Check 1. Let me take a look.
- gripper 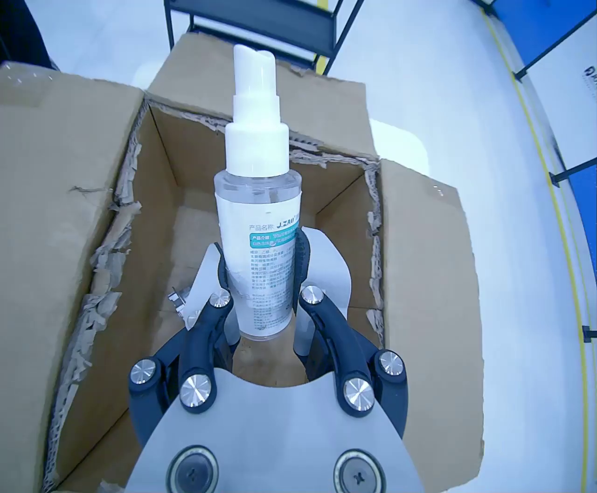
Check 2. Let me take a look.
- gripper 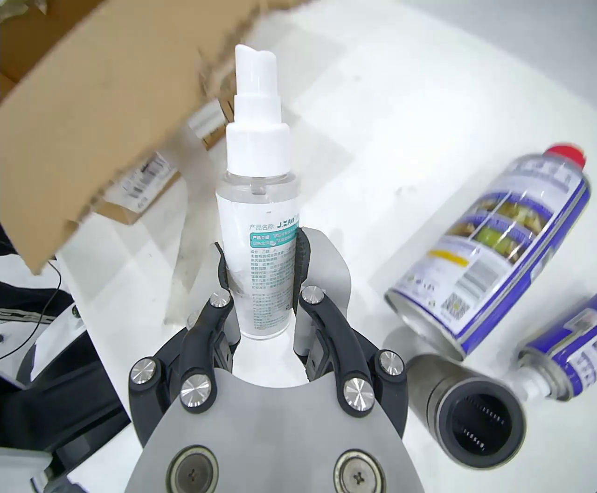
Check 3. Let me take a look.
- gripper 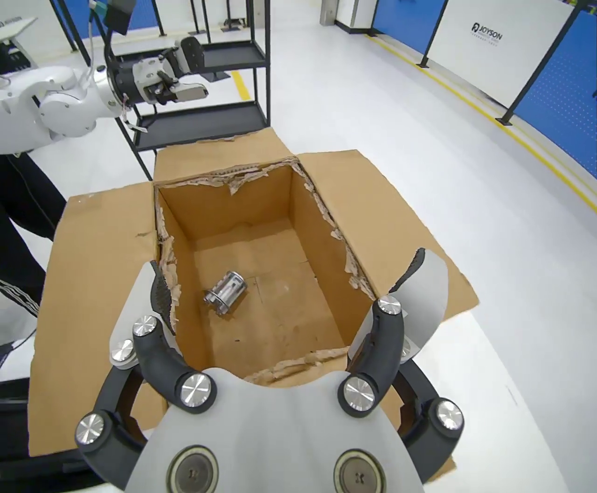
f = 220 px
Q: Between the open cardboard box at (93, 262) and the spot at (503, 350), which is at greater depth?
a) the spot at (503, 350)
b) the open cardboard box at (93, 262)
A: a)
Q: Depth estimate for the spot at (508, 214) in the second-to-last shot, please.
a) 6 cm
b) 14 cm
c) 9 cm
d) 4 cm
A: b)
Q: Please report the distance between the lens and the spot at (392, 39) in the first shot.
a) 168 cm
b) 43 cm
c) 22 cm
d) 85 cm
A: a)
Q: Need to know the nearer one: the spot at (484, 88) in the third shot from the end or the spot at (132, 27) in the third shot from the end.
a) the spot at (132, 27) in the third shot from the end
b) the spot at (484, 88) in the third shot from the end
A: a)
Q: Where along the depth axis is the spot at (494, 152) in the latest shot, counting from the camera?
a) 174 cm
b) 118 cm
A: a)
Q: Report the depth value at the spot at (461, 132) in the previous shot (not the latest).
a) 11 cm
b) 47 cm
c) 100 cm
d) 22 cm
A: d)
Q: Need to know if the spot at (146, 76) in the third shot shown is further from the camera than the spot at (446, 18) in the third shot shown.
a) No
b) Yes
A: a)
